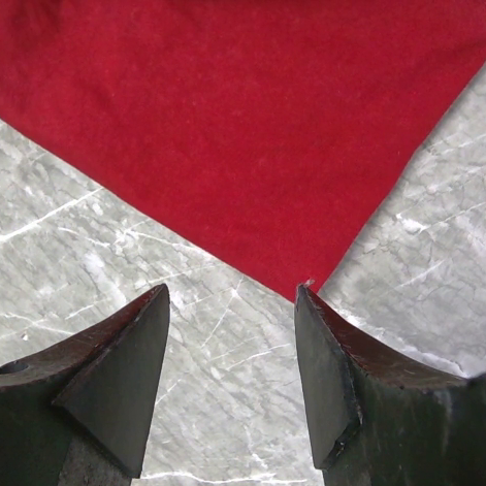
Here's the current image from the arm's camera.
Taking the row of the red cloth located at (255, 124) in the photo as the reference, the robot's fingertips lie below it.
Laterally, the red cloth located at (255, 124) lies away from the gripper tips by 1.1 centimeters to the right.
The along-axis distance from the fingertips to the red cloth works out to 12.2 centimeters.
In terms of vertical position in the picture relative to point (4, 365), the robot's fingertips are further up.
